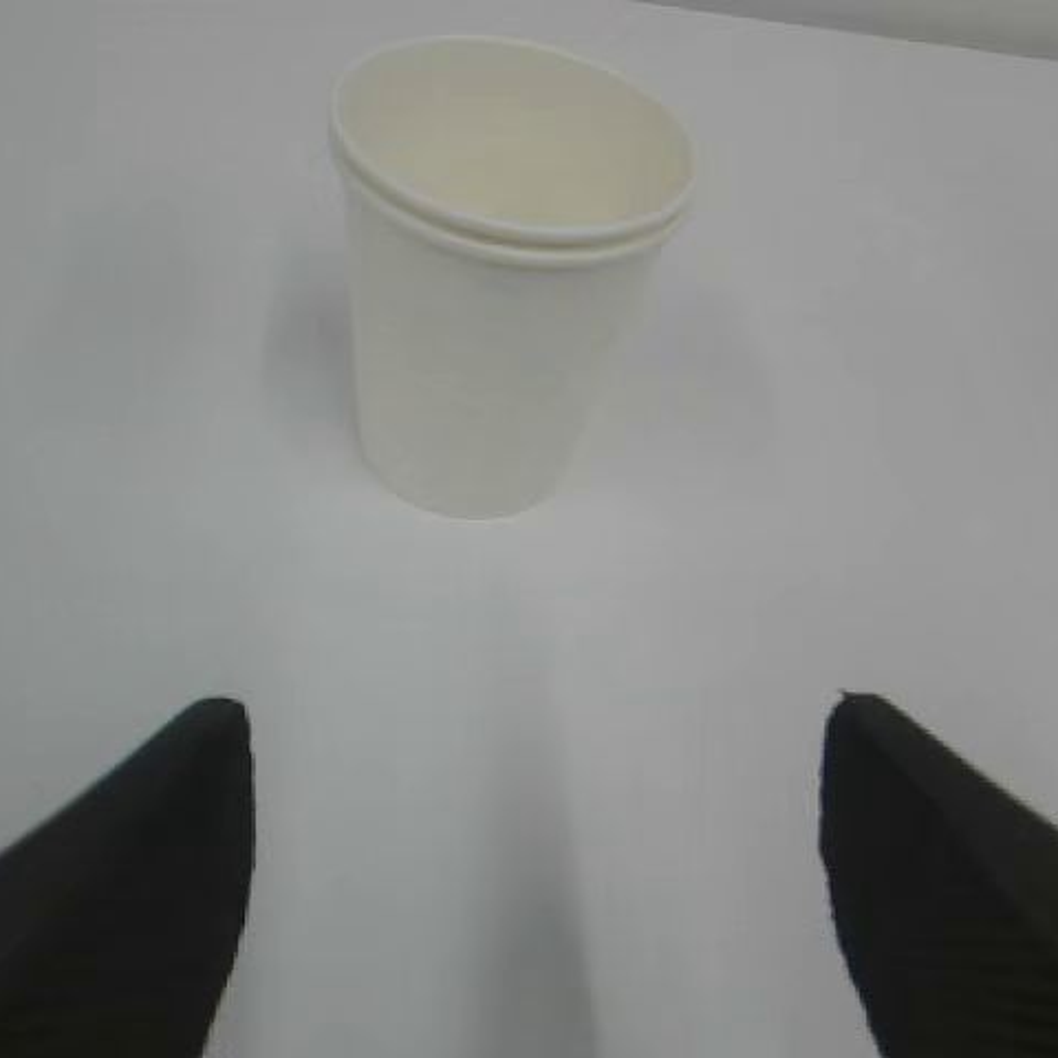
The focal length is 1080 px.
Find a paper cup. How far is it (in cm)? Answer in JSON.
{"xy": [516, 181], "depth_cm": 25.5}
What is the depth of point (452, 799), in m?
0.21
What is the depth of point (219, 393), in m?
0.28
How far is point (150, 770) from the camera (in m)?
0.10
